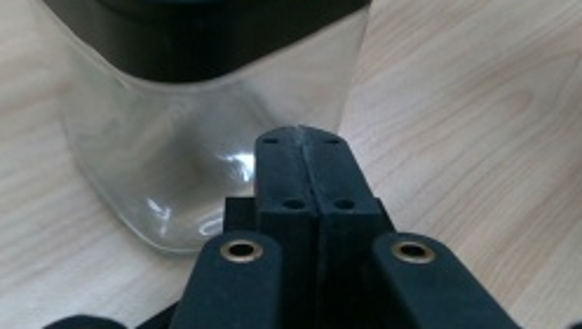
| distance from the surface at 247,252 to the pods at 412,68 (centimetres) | not in view |
